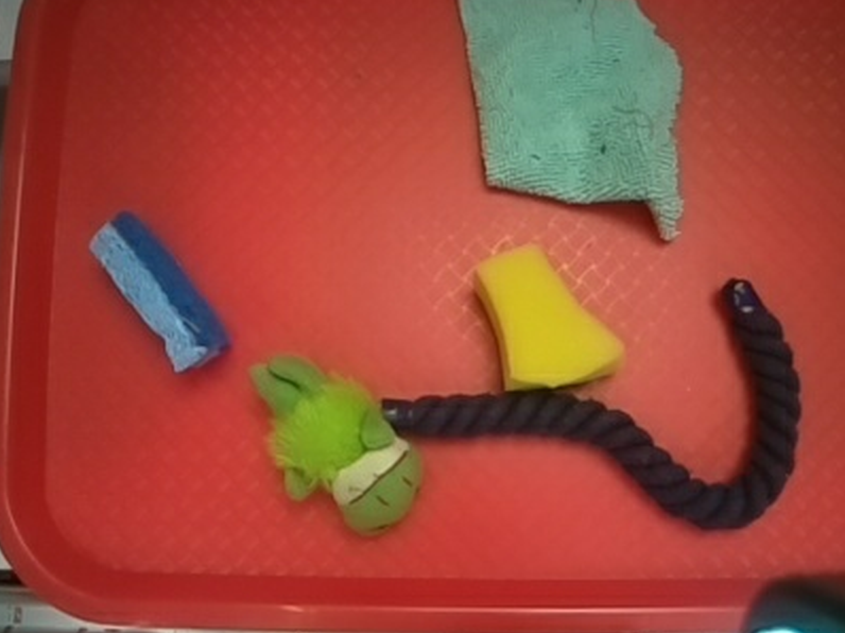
> How far away from the viewer does the blue sponge located at column 160, row 289 sit in millimetres? Number only.
250
> Work out how far the tray located at column 470, row 583 is from the camera's viewpoint. [millimetres] Number only.
265
> How much is the width of the blue sponge located at column 160, row 289 in millimetres? Number only.
23
